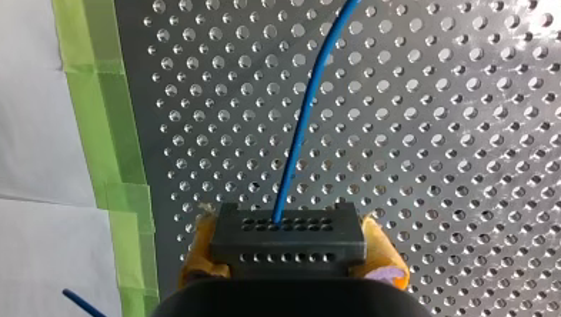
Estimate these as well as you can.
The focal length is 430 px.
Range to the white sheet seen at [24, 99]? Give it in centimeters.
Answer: The camera is 35.5 cm from the white sheet seen at [24, 99].
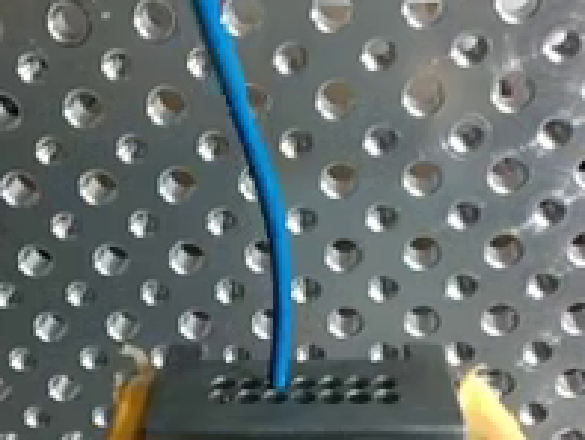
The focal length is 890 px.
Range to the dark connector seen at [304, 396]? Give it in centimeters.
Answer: The camera is 13.0 cm from the dark connector seen at [304, 396].
